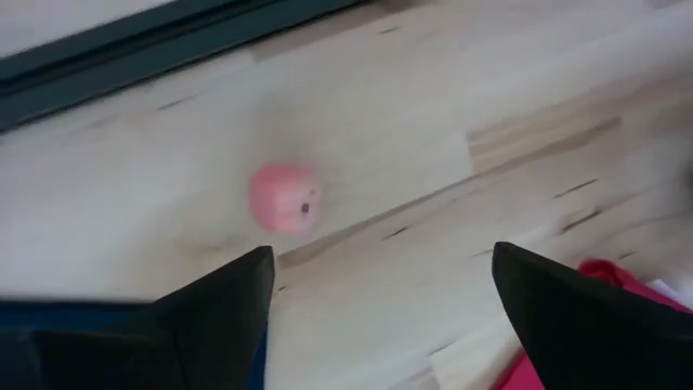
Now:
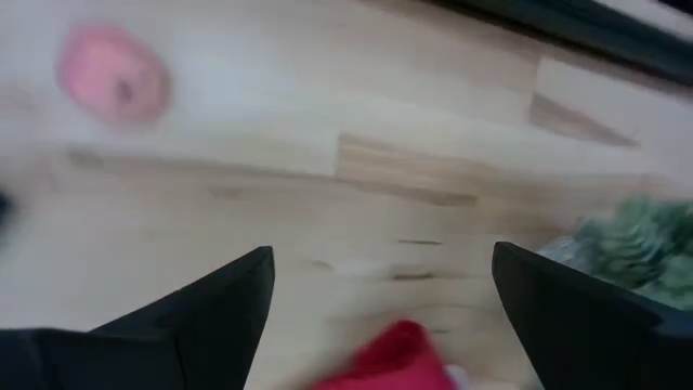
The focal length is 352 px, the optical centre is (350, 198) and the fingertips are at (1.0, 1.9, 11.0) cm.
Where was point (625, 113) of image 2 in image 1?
out of view
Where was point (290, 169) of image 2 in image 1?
[436, 186]
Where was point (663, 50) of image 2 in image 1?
out of view
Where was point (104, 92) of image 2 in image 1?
[294, 217]
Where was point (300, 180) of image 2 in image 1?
[448, 191]
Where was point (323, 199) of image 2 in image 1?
[474, 196]
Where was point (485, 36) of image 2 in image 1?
out of view
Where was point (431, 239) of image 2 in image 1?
[585, 181]
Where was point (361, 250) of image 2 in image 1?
[525, 220]
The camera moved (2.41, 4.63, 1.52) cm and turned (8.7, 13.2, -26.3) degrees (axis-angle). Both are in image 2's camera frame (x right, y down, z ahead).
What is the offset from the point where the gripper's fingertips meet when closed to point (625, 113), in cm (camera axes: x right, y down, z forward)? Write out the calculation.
Match in image 1: out of view, so can't triangulate
Depth by eye ≈ 23.3 cm
Right of the camera ≈ 18.5 cm
Down from the camera ≈ -5.7 cm
Offset = (right, down, depth) - fingertips = (18.5, -5.7, 23.3) - (1.0, 1.9, 11.0) = (17.5, -7.6, 12.3) cm
Between the fingers? no
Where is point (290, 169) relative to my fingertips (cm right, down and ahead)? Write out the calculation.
Match in image 1: (436, 186)
Lens distortion: small
With the camera's turn undone = (436, 186) rotated by (-8.7, -13.2, 26.3) degrees = (341, 258)
Shift in y = 258 - 169 = 89 px
Pixels from centre = 258 - 198 = 60 px
Depth = (focal length × move down - pixels from centre × move ahead) / shift = (352 × 4.63 - 60 × 1.52) / 89 = (1629.76 - 91.2) / 89 = 1538.56 / 89 = 17.3 cm
Right of the camera = (x - centre x) × depth / focal length = (290 - 350) × 17.3 / 352 = -2.9 cm
Down from the camera = (y - centre y) × depth / focal length = (169 - 198) × 17.3 / 352 = -1.4 cm
Offset = (right, down, depth) - fingertips = (-2.9, -1.4, 17.3) - (1.0, 1.9, 11.0) = (-3.9, -3.3, 6.3) cm
Between the fingers? no
